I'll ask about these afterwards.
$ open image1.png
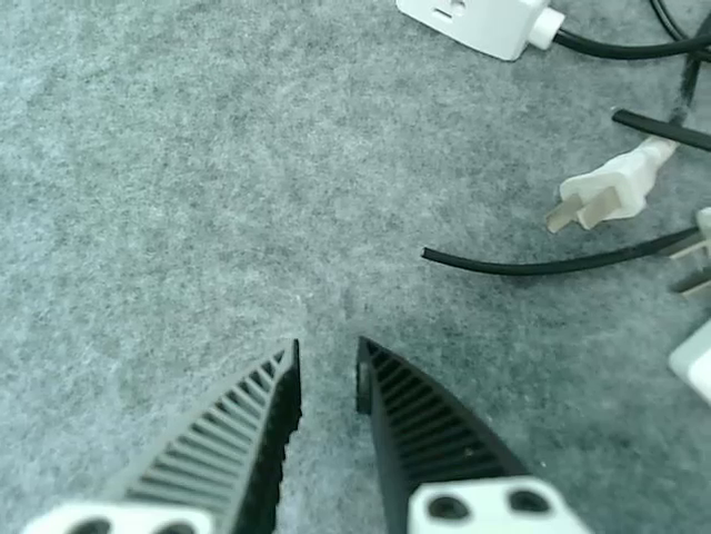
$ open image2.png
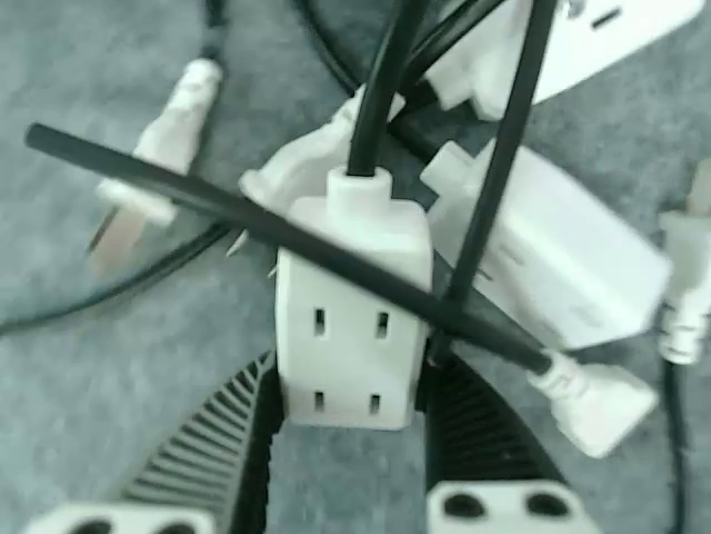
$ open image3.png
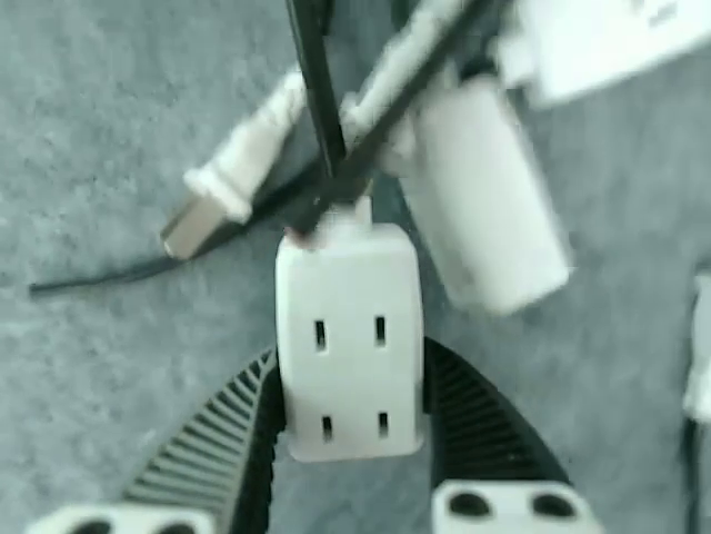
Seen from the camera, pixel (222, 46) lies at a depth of 11.6 cm.
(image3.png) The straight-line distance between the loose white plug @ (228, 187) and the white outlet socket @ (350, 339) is 4.0 cm.
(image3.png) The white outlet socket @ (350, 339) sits 10.1 cm from the camera.
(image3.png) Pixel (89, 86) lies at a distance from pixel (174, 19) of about 2.5 cm.
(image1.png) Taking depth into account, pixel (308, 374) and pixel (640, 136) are 12.2 cm apart.
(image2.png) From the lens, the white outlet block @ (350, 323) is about 9.7 cm away.
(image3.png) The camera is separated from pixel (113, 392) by 12.4 cm.
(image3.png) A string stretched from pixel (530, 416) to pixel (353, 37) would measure 10.7 cm.
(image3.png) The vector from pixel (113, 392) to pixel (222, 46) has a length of 8.6 cm.
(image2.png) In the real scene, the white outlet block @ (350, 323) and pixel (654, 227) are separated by 8.4 cm, point to point.
